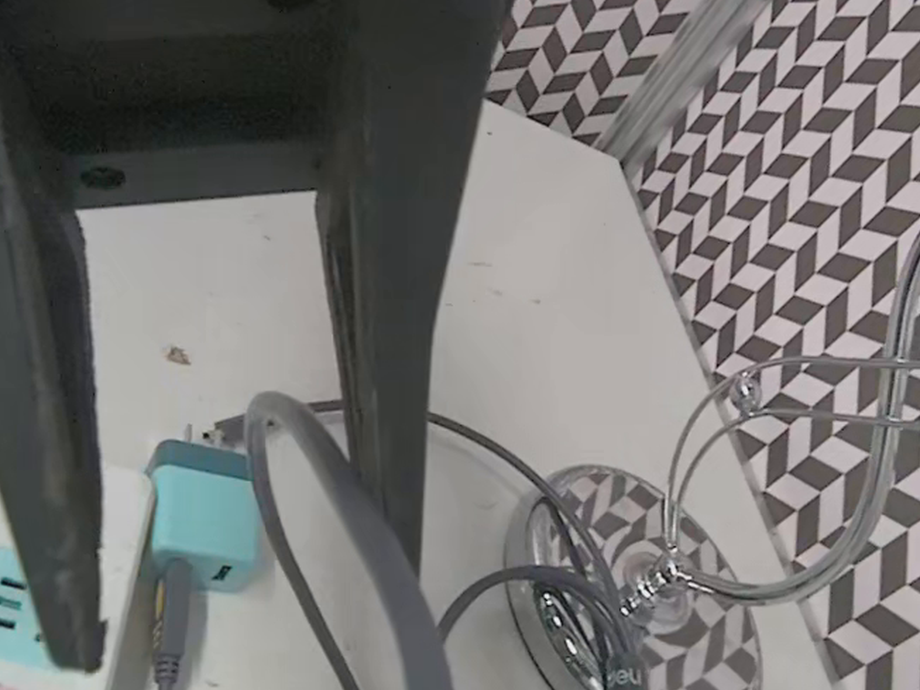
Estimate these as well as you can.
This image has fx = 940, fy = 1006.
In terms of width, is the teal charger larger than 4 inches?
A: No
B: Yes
A

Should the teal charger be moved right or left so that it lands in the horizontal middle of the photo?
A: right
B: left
A

